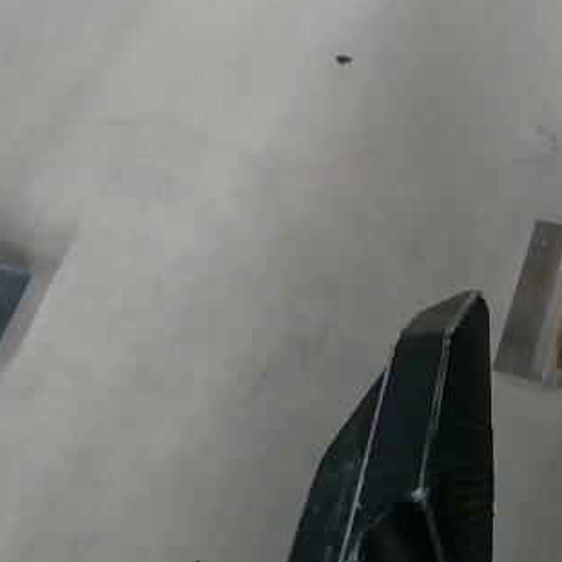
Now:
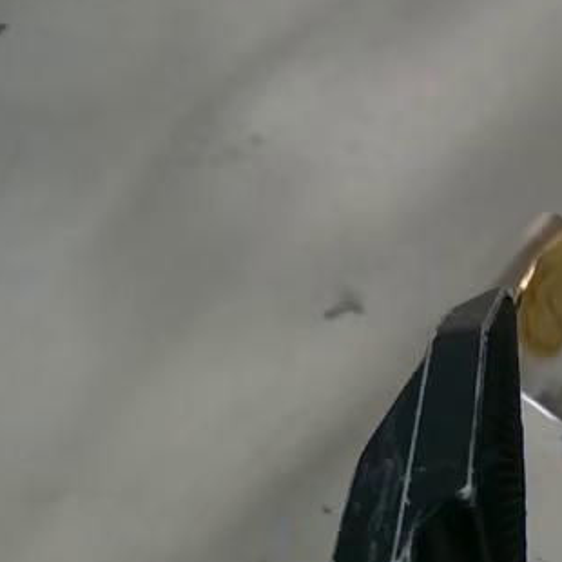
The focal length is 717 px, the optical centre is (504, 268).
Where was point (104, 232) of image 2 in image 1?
out of view
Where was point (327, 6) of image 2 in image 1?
out of view
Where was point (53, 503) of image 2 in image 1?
out of view
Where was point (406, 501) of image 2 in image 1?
on the gripper
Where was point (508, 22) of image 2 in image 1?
out of view
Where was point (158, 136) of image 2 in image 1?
out of view
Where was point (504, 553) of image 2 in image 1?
on the gripper
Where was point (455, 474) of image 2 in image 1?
on the gripper
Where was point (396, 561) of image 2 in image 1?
on the gripper
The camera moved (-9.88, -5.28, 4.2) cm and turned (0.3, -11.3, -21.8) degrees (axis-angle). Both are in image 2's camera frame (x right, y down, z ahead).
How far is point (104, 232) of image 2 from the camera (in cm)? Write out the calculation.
In image 1: out of view, so can't triangulate
Estimated depth ~ 17.7 cm
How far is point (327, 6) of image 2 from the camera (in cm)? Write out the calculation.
In image 1: out of view, so can't triangulate
Estimated depth ~ 19.6 cm
